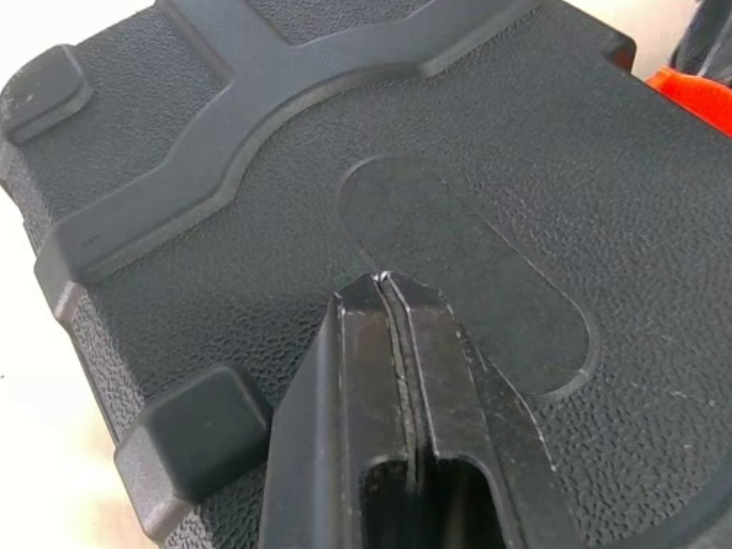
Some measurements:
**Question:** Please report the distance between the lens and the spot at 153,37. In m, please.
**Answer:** 0.149

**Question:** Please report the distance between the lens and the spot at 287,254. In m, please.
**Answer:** 0.114

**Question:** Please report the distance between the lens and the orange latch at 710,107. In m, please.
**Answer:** 0.126

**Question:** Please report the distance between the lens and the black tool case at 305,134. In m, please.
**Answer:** 0.128

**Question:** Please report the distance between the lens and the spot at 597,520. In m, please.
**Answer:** 0.088

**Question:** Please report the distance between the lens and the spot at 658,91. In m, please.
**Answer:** 0.127

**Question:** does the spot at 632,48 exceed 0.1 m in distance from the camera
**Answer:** yes

